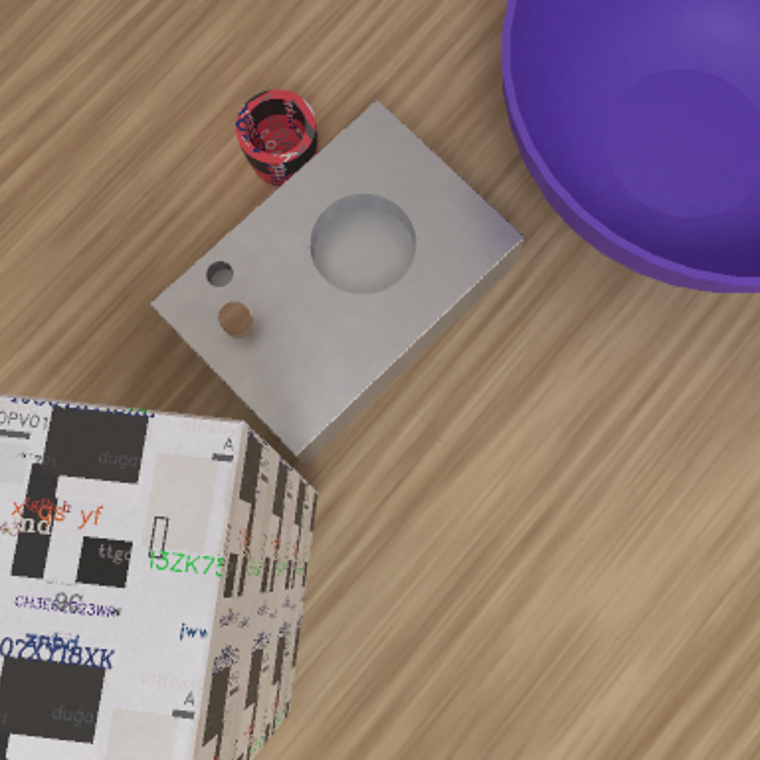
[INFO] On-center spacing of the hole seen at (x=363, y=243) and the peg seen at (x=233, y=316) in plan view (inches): 2.2
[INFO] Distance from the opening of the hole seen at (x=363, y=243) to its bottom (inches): 0.5
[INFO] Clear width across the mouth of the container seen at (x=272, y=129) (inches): 1.0
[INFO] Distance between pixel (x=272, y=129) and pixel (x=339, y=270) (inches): 3.0
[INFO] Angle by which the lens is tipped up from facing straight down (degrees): 12
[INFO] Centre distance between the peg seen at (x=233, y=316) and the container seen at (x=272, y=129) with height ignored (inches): 3.3
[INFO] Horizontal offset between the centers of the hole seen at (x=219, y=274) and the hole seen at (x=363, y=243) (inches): 2.2
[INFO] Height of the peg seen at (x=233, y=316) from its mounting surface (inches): 0.4
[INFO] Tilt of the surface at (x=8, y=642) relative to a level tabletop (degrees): 0
